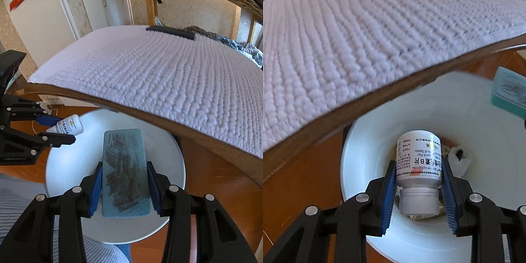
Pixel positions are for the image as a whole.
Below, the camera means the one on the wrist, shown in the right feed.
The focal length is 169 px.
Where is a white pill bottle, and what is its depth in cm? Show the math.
Pixel: (418, 158)
Edge pixels: (396, 172), (442, 173)
Size in the image = sqrt((442 - 396)^2 + (173 - 172)^2) = 46 px
True size: about 2.8 cm
Depth = focal length * true size / size in the image = 169 * 2.8 / 46 = 10.3 cm
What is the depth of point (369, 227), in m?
0.061
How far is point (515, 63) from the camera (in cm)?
134.1
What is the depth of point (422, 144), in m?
0.106
